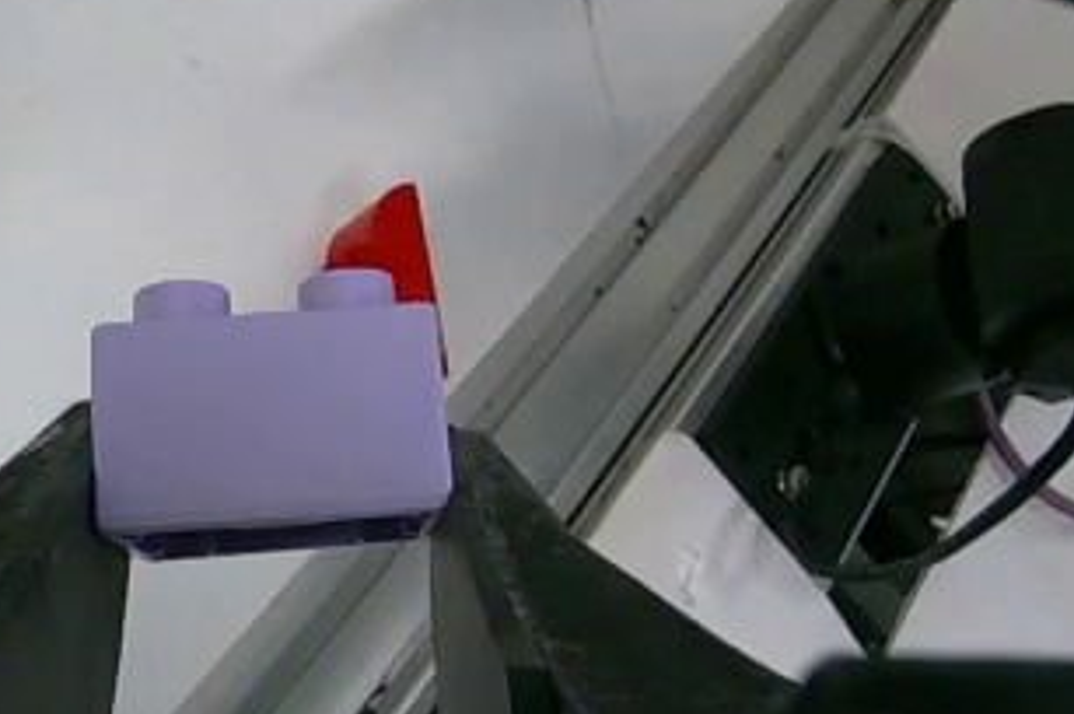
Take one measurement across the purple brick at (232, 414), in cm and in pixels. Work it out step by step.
True span ≈ 3.2 cm
Edge pixels: (91, 424), (444, 401)
Span in pixels = √((444 - 91)² + (424 - 401)²) = 354 px
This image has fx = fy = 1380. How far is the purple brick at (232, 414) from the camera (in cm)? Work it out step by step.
Distance from the camera = focal length · true span / span in pixels = 1380 · 3.2 / 354 = 12.5 cm
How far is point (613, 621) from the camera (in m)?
0.089
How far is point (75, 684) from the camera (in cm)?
11.3
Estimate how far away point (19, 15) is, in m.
0.421
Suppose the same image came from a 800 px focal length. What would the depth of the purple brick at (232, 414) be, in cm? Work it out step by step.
Distance from the camera = focal length · true span / span in pixels = 800 · 3.2 / 354 = 7.2 cm
